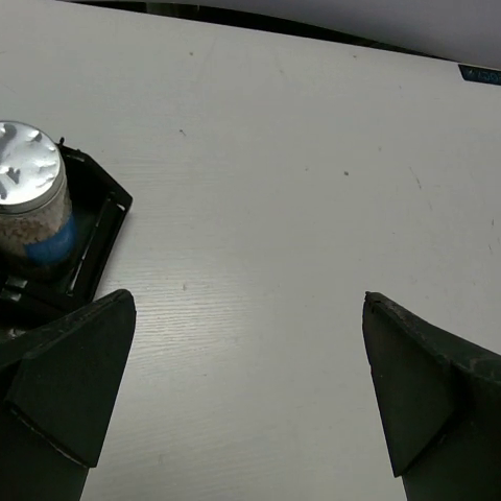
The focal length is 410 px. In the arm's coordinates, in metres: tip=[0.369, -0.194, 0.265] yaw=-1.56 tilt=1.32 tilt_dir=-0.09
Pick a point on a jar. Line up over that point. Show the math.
Jar: pixel (8, 172)
Going straight down, the gripper lands at: (158, 378)
Error right in the image: about -0.114 m
Error up in the image: about 0.092 m
Image right, in the arm's axes = (cos(yaw), sin(yaw)) = (cos(-1.56), sin(-1.56)) = (0.011, -1.000)
Image up, in the arm's axes = (-sin(yaw), cos(yaw)) = (1.000, 0.011)
Move = error right * image right + error up * image up = -0.114 * (0.011, -1.000) + 0.092 * (1.000, 0.011) = (0.091, 0.115) m
Target = tip + move = (0.369, -0.194) + (0.091, 0.115) = (0.460, -0.079) m
Length of the move = sqrt(0.091^2 + 0.115^2) = 0.147 m
Lined up before the move (within 0.02 m)? 0.147 >= 0.02, so no
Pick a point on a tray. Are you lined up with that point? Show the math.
Tray: pixel (102, 209)
Going straight down, the gripper lands at: (158, 378)
Error right in the image: about -0.067 m
Error up in the image: about 0.133 m
Image right, in the arm's axes = (cos(yaw), sin(yaw)) = (cos(-1.56), sin(-1.56)) = (0.011, -1.000)
Image up, in the arm's axes = (-sin(yaw), cos(yaw)) = (1.000, 0.011)
Move = error right * image right + error up * image up = -0.067 * (0.011, -1.000) + 0.133 * (1.000, 0.011) = (0.132, 0.068) m
Target = tip + move = (0.369, -0.194) + (0.132, 0.068) = (0.501, -0.126) m
Length of the move = sqrt(0.132^2 + 0.068^2) = 0.148 m
Lined up (within 0.02 m)? 0.148 >= 0.02, so no
